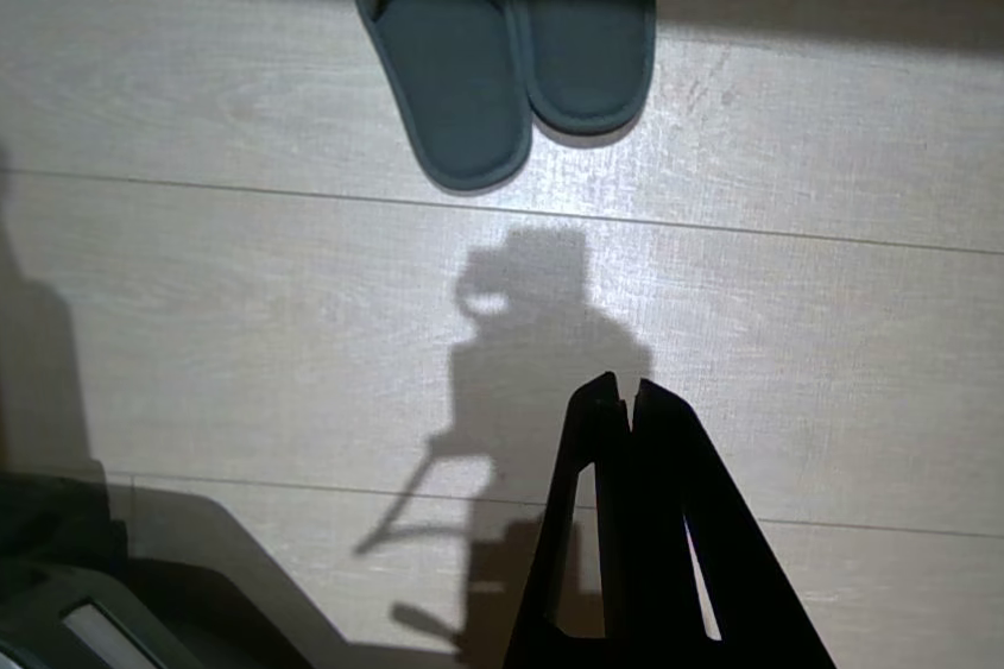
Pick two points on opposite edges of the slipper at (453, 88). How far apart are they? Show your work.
True size ≈ 8.0 cm
Endpoints: (395, 99), (519, 76)
Size in the image = √((519 − 395)² + (99 − 76)²) = 126 px
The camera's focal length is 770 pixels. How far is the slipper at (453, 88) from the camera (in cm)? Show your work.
Distance from the camera = focal length × true size / size in the image = 770 × 8.0 / 126 = 48.9 cm
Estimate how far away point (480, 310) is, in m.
0.519
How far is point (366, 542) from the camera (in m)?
0.544
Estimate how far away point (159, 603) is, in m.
0.545
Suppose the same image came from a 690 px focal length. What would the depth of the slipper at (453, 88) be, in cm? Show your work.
Distance from the camera = focal length × true size / size in the image = 690 × 8.0 / 126 = 43.8 cm
